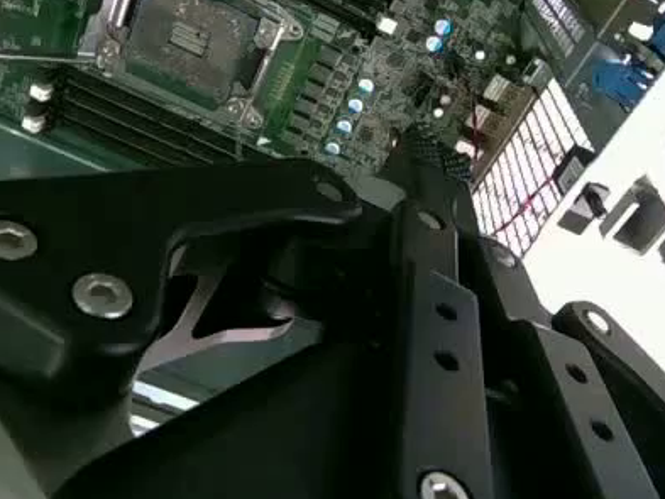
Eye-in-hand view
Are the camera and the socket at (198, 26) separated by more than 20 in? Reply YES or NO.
NO.
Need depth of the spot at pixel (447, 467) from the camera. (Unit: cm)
7 cm.
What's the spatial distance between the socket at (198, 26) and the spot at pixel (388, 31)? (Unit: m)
0.10 m.
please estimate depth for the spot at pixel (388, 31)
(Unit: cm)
32 cm.
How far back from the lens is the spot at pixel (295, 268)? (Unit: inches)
4 in.
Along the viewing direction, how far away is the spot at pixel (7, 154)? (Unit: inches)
14 in.
